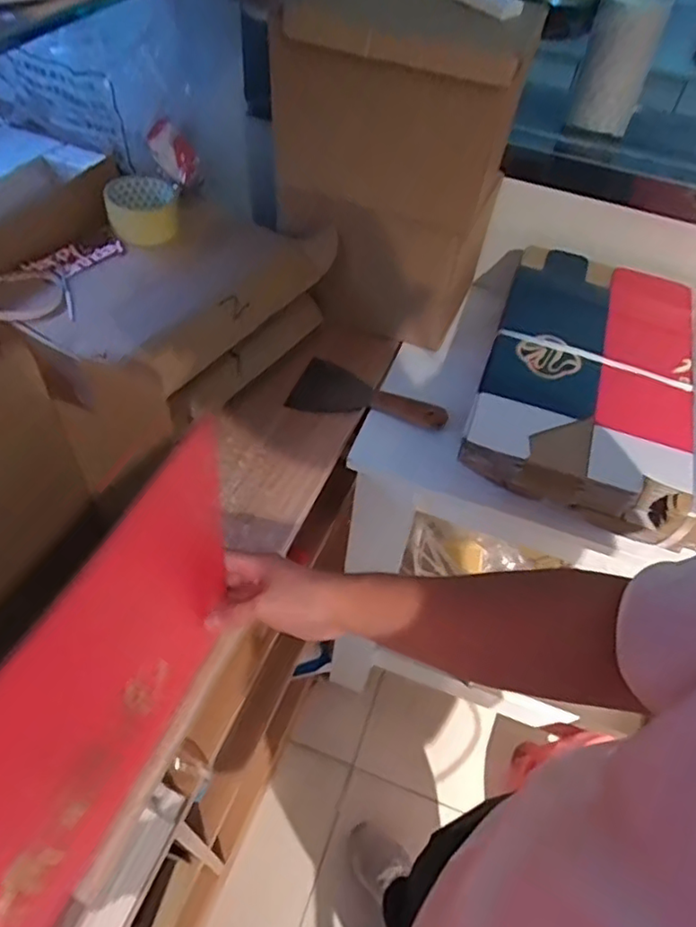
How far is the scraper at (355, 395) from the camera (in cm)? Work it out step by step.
Endpoints: (294, 383), (447, 421)
Physical size ≈ 19.9 cm
Size in the image = √((447 - 294)² + (421 - 383)²) = 158 px
Focal length ≈ 610 px
Distance from the camera = focal length × physical size / size in the image = 610 × 19.9 / 158 = 76.8 cm
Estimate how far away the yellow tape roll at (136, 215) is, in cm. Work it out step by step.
Endpoints: (105, 207), (178, 207)
Physical size ≈ 9.2 cm
Size in the image = 178 - 105 = 73 px
Distance from the camera = focal length × physical size / size in the image = 610 × 9.2 / 73 = 76.9 cm
